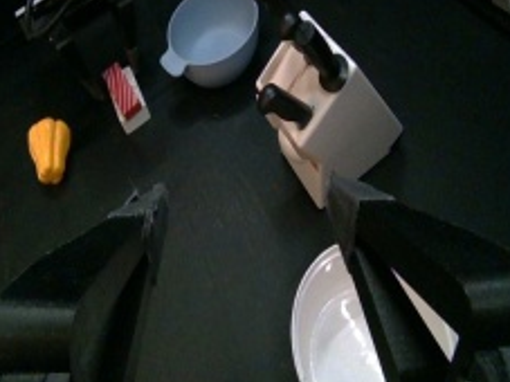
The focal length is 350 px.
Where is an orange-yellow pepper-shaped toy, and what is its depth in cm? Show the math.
Location: (48, 140)
Edges: (30, 150), (66, 150)
Size in pixels = 66 - 30 = 36 px
Actual size ≈ 4.3 cm
Distance from the camera = focal length × actual size / size in pixels = 350 × 4.3 / 36 = 41.8 cm
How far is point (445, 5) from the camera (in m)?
0.437
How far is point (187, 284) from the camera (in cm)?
34.4
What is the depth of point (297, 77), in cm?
28.1
